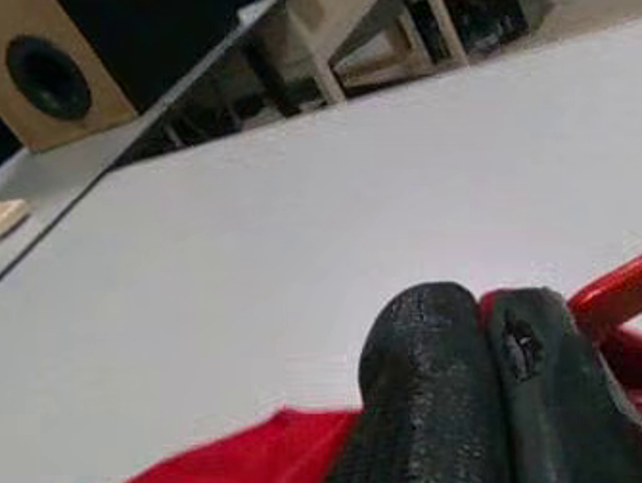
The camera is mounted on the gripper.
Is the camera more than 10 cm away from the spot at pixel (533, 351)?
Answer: No
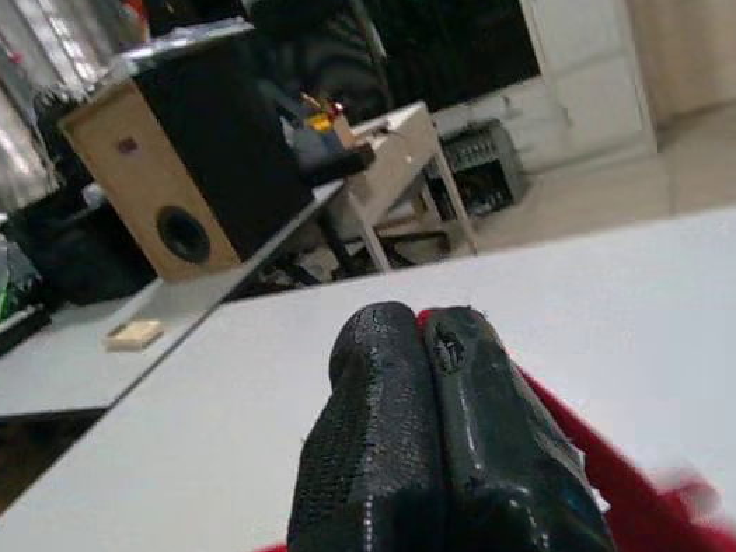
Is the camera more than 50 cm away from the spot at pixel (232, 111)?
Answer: Yes
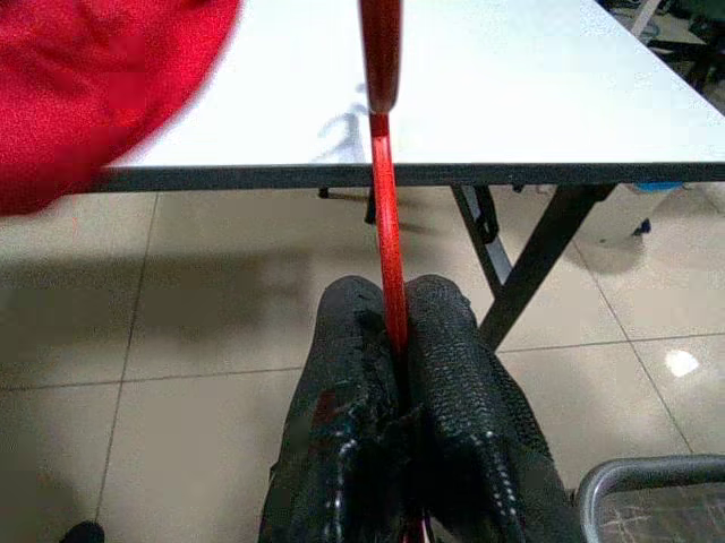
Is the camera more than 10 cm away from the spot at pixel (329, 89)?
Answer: Yes
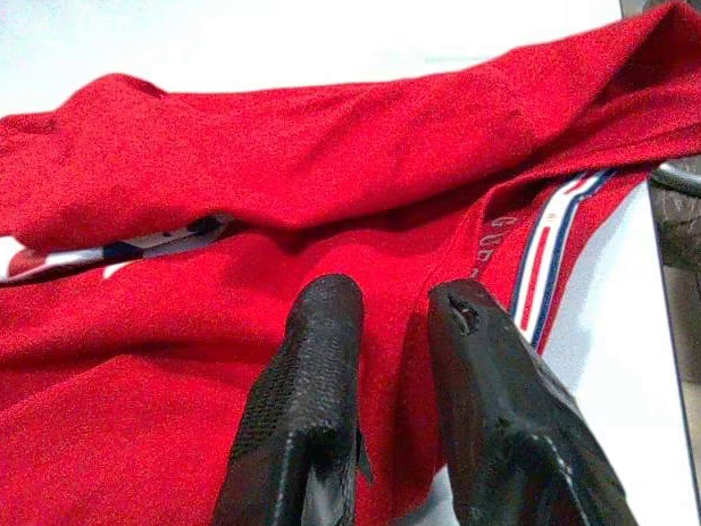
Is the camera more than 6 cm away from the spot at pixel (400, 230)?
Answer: Yes
